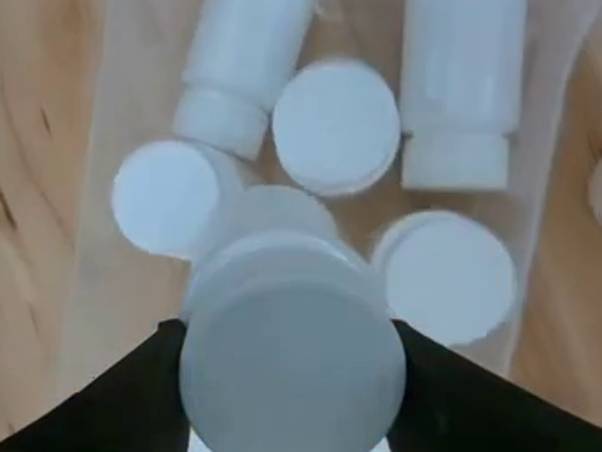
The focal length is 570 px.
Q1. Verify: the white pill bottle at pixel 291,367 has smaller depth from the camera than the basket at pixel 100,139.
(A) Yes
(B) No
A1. A

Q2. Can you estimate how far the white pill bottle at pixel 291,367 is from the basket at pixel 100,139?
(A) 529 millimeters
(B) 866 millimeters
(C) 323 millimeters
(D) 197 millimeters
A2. D

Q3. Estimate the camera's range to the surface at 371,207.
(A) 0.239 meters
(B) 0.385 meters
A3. A

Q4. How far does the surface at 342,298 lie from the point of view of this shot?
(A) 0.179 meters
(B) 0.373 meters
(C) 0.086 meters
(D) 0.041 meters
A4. C

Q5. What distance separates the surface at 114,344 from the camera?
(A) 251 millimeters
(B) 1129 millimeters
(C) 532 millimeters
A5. A

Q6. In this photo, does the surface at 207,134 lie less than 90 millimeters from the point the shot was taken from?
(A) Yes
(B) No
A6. B

